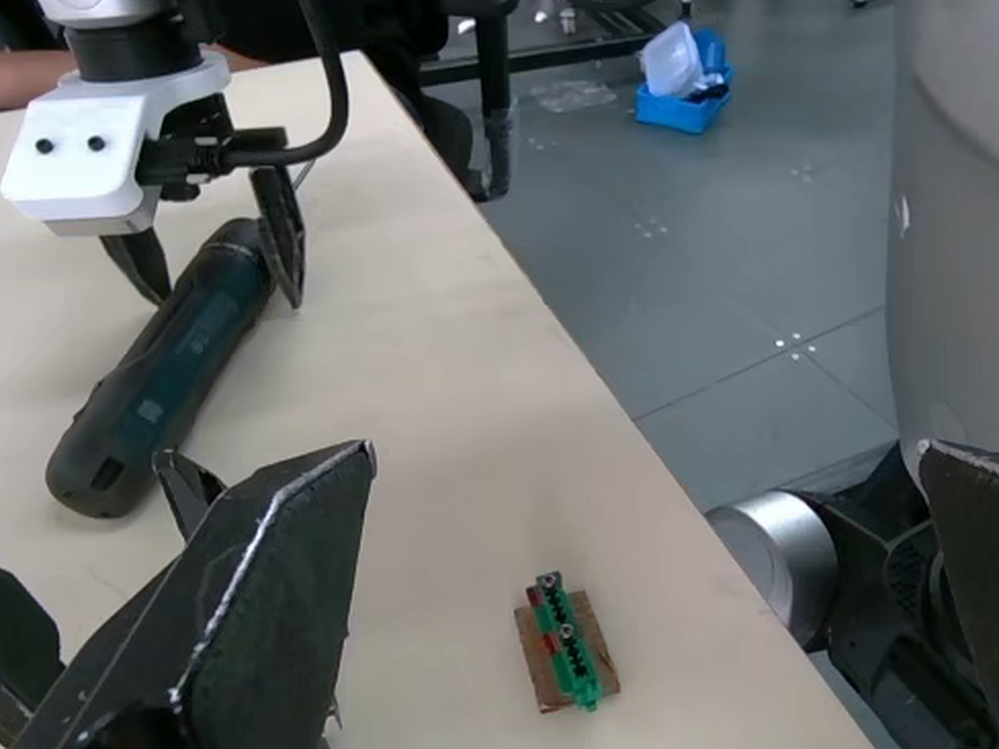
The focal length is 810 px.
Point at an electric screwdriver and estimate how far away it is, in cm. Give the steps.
Location: (142, 410)
Edges: (134, 344), (206, 394)
Size in the image = √((206 - 134)² + (394 - 344)²) = 88 px
Real size ≈ 3.6 cm
Depth = focal length · real size / size in the image = 810 · 3.6 / 88 = 33.1 cm
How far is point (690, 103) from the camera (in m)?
1.70
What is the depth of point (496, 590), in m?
0.29
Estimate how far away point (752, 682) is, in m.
0.27
